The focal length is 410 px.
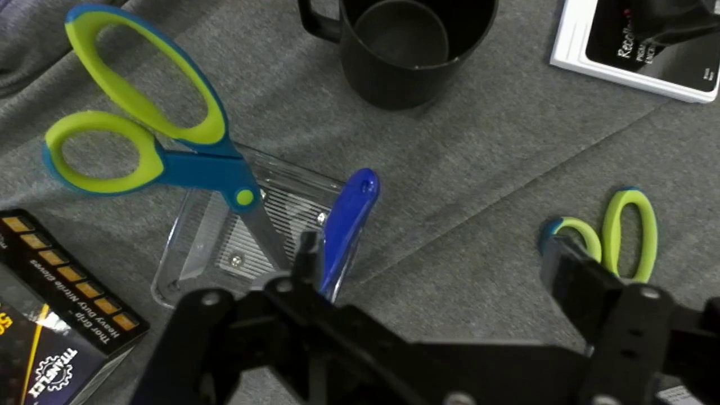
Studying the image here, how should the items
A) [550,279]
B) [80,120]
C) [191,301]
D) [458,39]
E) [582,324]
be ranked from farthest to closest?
1. [458,39]
2. [80,120]
3. [550,279]
4. [582,324]
5. [191,301]

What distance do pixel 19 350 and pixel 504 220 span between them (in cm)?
32.9

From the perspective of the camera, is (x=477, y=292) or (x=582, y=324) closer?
(x=582, y=324)

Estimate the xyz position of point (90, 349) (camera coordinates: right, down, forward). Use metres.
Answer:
(-0.164, 0.088, 0.251)

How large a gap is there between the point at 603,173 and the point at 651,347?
267 millimetres

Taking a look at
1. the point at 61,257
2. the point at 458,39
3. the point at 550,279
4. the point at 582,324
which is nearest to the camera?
the point at 582,324

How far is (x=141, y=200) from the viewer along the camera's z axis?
1.016 ft

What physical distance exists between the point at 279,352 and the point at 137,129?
14.1 centimetres

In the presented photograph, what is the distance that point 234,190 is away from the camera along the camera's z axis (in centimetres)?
23.8

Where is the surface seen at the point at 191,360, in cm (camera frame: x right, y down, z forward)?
(-3.5, 3.2, 8.5)

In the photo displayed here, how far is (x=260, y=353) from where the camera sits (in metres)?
0.11

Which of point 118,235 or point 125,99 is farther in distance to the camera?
point 118,235

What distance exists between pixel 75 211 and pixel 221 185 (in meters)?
0.16

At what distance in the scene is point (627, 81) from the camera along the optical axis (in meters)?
0.31

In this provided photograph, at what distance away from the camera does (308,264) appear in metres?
0.13

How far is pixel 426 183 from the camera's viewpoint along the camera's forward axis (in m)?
0.31

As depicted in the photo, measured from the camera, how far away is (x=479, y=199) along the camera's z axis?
30.1 centimetres

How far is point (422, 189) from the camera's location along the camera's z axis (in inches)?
12.31

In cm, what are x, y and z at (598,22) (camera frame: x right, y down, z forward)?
(17.5, -13.4, 30.3)

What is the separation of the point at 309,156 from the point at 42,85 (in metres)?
0.19

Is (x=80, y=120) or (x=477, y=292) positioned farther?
(x=477, y=292)

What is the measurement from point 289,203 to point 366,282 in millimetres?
83

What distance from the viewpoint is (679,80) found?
0.991 feet
